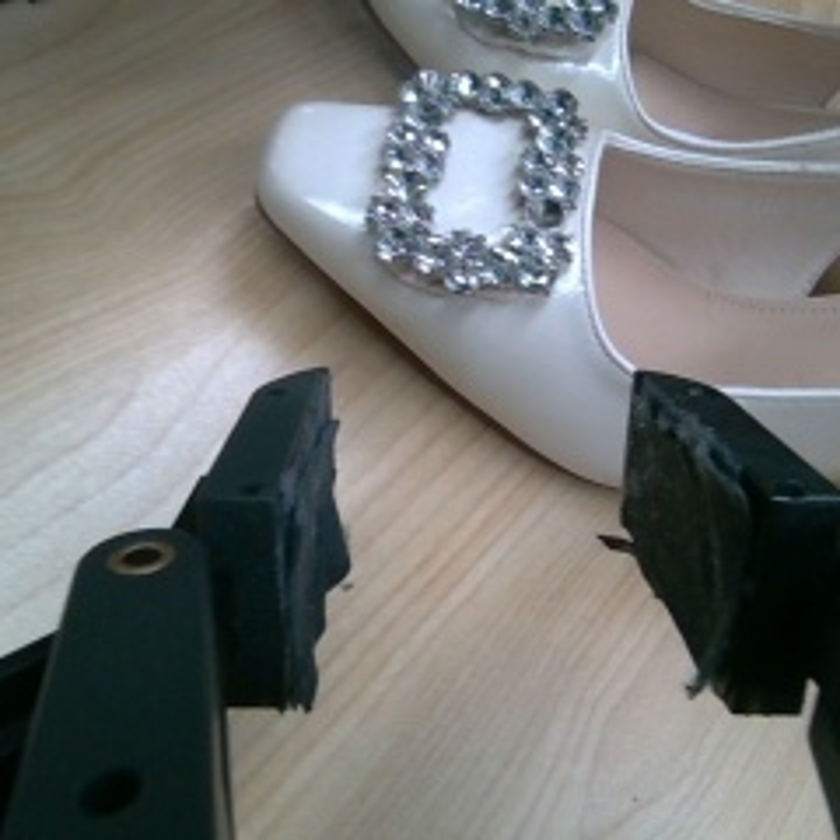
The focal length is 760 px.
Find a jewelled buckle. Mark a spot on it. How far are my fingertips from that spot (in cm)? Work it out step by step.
Where the fingertips would meet: pixel (474, 433), depth ≈ 11.2 cm
Jewelled buckle: pixel (449, 260), depth ≈ 15.1 cm
Forward = object depth - fingertip depth = 15.1 - 11.2 = 3.9 cm
Right of the fingertips ≈ -0.1 cm
Down from the fingertips ≈ -3.4 cm
Straight-line distance = √(forward² + right² + down²) = √(3.9² + (-0.1)² + (-3.4)²) = 5.2 cm
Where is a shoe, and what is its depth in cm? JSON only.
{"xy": [712, 78], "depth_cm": 24.6}
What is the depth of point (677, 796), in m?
0.166
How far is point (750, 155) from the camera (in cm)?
17.8
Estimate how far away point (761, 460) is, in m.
0.079
